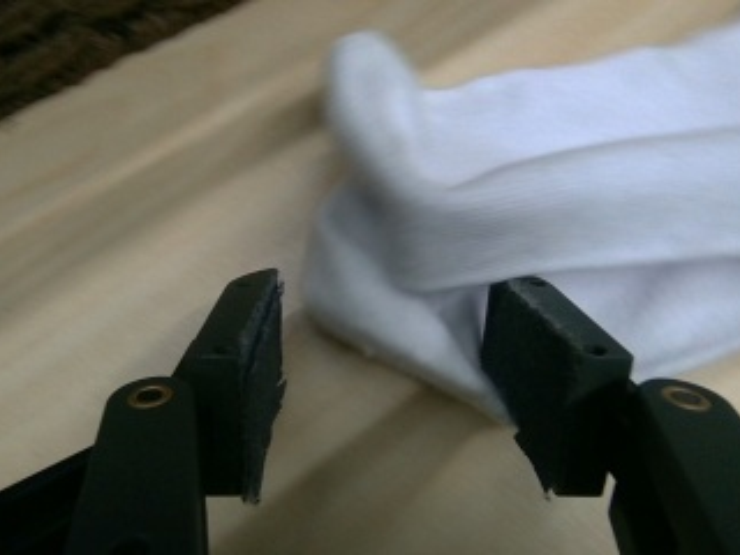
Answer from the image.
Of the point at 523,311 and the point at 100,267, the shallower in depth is the point at 523,311.
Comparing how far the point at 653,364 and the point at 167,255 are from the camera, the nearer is the point at 653,364.
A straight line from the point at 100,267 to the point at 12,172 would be 3.8 centimeters long.
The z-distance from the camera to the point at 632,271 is 10.3 centimeters.
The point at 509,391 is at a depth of 8.9 centimeters.
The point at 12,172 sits 12.4 centimeters from the camera.
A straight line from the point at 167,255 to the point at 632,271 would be 10.2 centimeters long.
